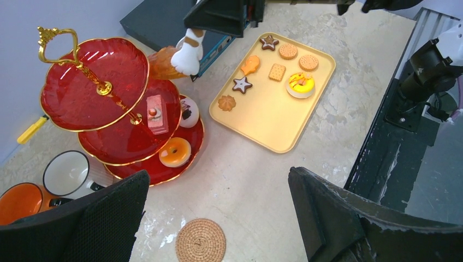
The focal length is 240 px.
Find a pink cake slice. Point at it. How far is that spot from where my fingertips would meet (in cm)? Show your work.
Where the fingertips would meet: at (222, 173), depth ≈ 14.8 cm
Pink cake slice: at (156, 106), depth ≈ 42.3 cm
Ahead = object depth − fingertip depth = 42.3 − 14.8 = 27.5 cm
Right of the fingertips ≈ -13.4 cm
Down from the fingertips ≈ -7.3 cm
Distance = √(ahead² + right² + down²) = √(27.5² + (-13.4)² + (-7.3)²) = 31.4 cm
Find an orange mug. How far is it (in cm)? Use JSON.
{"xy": [16, 202], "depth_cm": 45.1}
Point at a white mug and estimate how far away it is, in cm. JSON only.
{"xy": [65, 171], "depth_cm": 45.6}
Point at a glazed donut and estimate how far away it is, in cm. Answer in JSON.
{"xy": [174, 151], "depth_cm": 50.9}
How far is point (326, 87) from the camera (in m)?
0.586
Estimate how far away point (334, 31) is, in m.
0.654
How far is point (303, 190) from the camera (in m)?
0.123
